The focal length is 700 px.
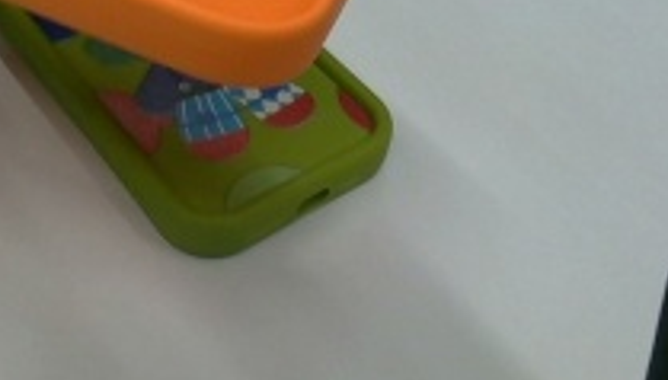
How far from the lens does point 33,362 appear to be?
14.4cm

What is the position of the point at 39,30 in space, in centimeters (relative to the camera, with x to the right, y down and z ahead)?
(-8.4, -4.6, 19.2)

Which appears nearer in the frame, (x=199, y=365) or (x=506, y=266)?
(x=199, y=365)

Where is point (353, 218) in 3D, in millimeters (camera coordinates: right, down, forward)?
(5, 8, 193)

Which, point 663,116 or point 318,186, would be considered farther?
point 663,116

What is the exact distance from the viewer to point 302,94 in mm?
202

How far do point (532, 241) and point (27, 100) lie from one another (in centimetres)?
14.9

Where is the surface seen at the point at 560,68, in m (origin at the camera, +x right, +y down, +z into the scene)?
(0.078, -0.042, 0.260)

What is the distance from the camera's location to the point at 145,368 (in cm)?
15.1

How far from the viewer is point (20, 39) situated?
0.629ft

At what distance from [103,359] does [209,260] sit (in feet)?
0.121

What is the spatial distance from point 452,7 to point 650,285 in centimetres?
12.1

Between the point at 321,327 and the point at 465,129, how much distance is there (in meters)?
0.090

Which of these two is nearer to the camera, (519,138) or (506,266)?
(506,266)

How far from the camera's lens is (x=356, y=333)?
0.171 m

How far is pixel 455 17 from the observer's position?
26.5 centimetres

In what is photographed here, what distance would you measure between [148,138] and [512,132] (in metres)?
0.118

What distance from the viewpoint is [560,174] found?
0.738ft

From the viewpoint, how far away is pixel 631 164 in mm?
236

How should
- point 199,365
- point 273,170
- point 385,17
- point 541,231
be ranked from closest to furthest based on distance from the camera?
point 199,365
point 273,170
point 541,231
point 385,17

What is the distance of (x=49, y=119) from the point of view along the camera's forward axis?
188 mm

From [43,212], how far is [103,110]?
0.032 metres

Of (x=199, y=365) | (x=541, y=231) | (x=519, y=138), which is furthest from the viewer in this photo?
(x=519, y=138)
